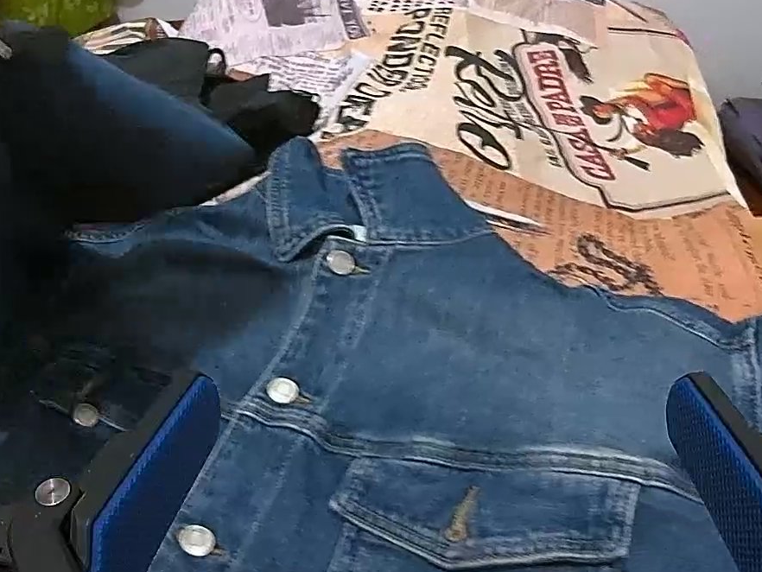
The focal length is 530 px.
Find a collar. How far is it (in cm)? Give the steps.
Location: (395, 193)
Edge pixels: (266, 202), (446, 183)
Span in the image = √((446 - 266)² + (202 - 183)²) = 181 px
Real span ≈ 12.8 cm
Depth = focal length × real span / span in the image = 530 × 12.8 / 181 = 37.5 cm
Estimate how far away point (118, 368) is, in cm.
27.6
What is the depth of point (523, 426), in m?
0.242
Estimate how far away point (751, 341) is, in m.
0.258
